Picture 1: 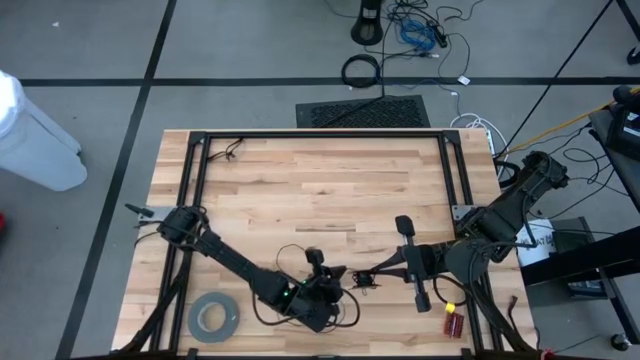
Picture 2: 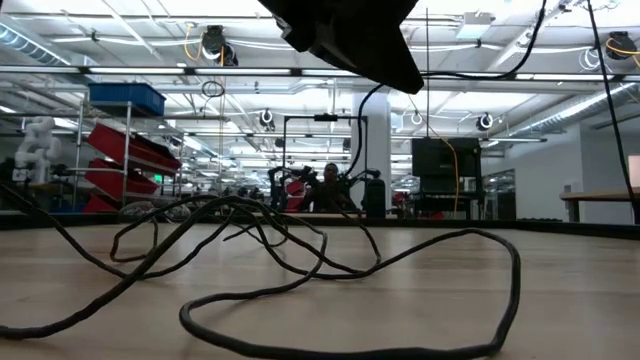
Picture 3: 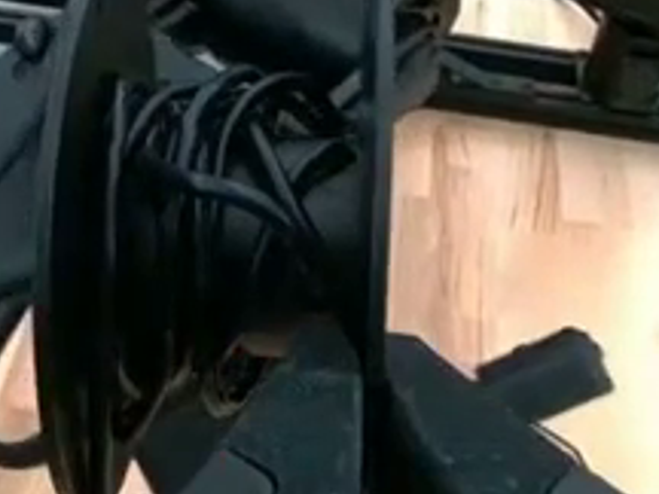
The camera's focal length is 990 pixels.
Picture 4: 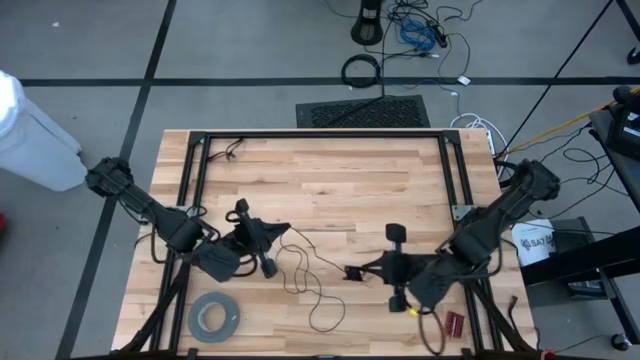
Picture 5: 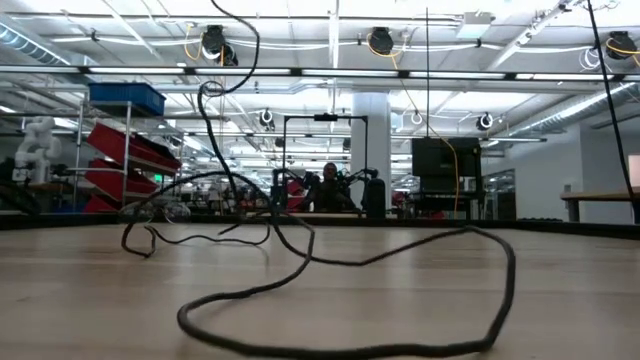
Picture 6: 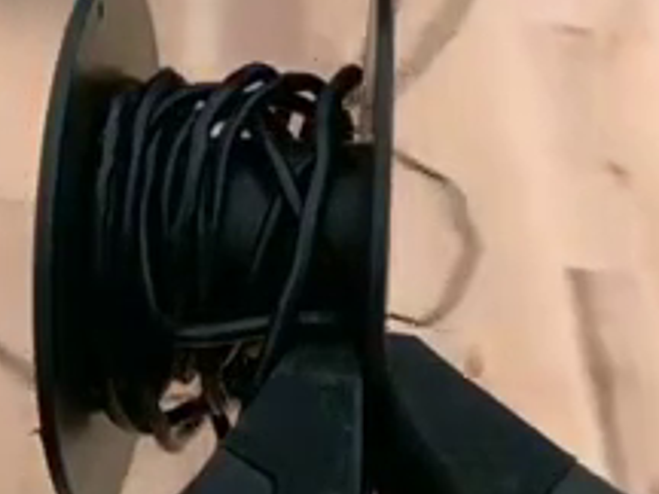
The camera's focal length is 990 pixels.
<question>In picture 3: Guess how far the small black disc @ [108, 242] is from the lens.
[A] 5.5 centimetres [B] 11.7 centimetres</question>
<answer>[B] 11.7 centimetres</answer>
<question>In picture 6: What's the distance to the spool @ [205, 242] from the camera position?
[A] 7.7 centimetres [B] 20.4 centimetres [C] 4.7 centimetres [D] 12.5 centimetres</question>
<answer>[D] 12.5 centimetres</answer>
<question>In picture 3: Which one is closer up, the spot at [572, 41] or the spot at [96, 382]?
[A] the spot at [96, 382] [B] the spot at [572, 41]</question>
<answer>[A] the spot at [96, 382]</answer>
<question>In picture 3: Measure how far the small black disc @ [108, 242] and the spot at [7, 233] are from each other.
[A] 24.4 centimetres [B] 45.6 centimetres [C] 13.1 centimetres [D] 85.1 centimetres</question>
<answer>[C] 13.1 centimetres</answer>
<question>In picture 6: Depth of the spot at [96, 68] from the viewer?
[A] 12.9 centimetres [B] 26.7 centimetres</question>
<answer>[A] 12.9 centimetres</answer>
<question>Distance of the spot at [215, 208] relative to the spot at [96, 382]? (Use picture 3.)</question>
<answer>2.5 centimetres.</answer>
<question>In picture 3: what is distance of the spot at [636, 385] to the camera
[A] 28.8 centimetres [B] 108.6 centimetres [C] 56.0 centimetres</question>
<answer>[C] 56.0 centimetres</answer>
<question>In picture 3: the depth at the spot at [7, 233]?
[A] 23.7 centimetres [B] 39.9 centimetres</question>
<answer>[A] 23.7 centimetres</answer>
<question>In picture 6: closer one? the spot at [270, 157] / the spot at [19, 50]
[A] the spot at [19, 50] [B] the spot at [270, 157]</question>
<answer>[B] the spot at [270, 157]</answer>
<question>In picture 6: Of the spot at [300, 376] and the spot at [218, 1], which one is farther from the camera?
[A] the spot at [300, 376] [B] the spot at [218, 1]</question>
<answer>[B] the spot at [218, 1]</answer>
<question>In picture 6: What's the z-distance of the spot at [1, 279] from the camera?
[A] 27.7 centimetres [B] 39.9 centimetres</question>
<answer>[B] 39.9 centimetres</answer>
